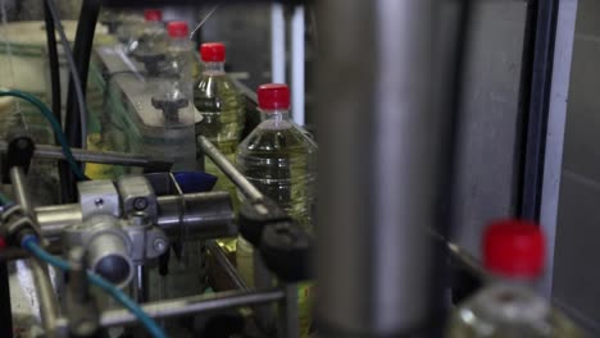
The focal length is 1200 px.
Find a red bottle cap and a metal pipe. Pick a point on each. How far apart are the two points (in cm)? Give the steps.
Red bottle cap: at (514, 249), depth: about 61.2 cm
Metal pipe: at (196, 218), depth: about 89.0 cm
Difference across the image: about 18.6 cm
Depth difference = 89.0 - 61.2 = 27.8 cm
Total distance = sqrt(difference across the image^2 + depth difference^2) = sqrt(18.6^2 + 27.8^2) = 33.4 cm
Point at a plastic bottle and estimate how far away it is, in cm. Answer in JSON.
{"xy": [218, 110], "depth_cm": 146.5}
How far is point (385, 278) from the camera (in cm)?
62.2
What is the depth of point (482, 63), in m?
1.688
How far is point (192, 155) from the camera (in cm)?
118.5
